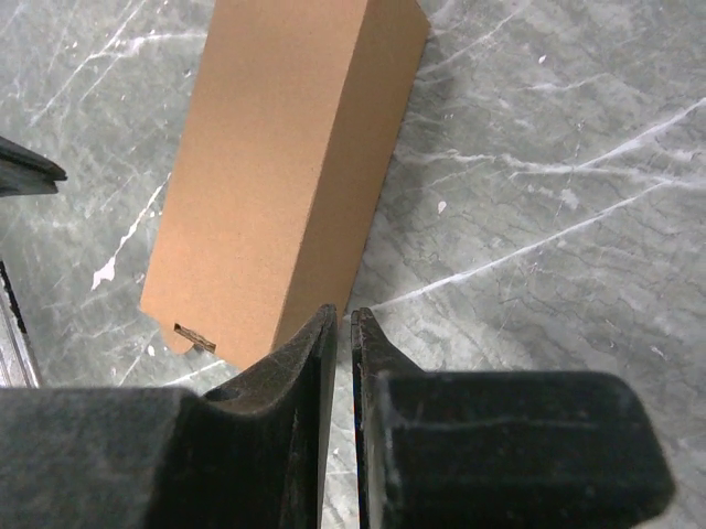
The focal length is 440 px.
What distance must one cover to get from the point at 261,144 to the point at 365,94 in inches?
1.98

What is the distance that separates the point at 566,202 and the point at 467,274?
5.1cm

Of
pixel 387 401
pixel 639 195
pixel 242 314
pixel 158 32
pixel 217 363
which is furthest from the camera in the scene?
pixel 158 32

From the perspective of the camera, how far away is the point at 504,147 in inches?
7.49

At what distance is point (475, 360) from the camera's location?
0.191 meters

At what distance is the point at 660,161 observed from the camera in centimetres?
16.2

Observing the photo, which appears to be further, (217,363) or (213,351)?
(217,363)

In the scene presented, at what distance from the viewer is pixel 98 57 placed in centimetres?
35.9

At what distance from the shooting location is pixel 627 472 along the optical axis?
3.1cm

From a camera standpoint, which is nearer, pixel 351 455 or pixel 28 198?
pixel 351 455

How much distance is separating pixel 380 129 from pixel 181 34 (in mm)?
200

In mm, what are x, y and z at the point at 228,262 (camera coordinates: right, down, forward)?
(-60, 1, 196)

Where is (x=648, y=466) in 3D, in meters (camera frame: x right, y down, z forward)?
(0.021, 0.015, 0.031)

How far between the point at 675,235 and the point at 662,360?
4.6 cm

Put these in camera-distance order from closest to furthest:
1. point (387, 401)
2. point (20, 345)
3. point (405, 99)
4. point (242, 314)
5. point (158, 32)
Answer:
1. point (387, 401)
2. point (242, 314)
3. point (405, 99)
4. point (158, 32)
5. point (20, 345)

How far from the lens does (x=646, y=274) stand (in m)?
0.161

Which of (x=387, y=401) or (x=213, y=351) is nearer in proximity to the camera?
(x=387, y=401)

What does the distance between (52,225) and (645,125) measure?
0.439 meters

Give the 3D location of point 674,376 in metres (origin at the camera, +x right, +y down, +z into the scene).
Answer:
(0.113, 0.042, 0.155)

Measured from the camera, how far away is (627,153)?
167 millimetres

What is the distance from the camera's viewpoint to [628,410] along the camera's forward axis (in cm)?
3.4

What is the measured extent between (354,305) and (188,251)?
8.6cm

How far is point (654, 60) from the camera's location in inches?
6.47
